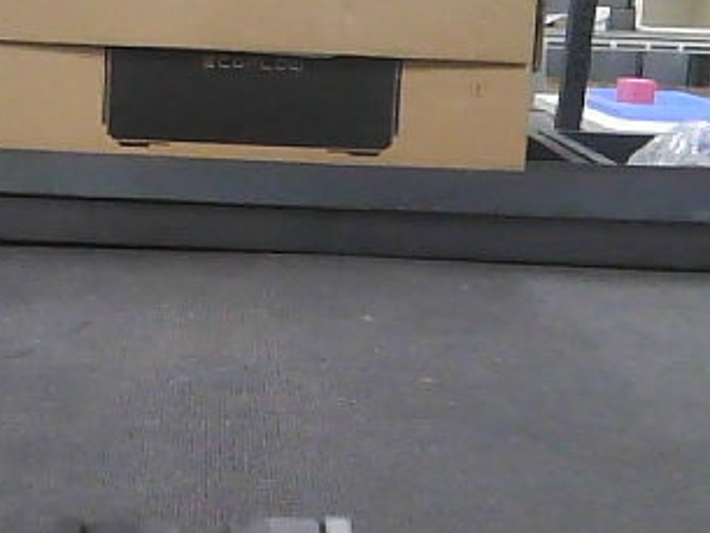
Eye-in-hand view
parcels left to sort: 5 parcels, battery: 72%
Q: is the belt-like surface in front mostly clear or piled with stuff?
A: It's mostly clear, with nothing piled on it.
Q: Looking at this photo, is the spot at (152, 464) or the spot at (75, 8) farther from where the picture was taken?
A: the spot at (75, 8)
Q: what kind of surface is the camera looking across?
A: a flat, dark grey textured surface
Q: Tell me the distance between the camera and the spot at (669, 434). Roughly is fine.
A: 25 inches
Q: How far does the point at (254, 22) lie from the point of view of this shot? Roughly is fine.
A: 36 inches
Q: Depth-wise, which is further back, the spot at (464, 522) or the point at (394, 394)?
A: the point at (394, 394)
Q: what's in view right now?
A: A bare dark grey surface with a dark rail along its far side, brown cardboard with a black panel behind it, and some clutter at the upper right including a pink object on something blue.
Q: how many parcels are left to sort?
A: 5 parcels
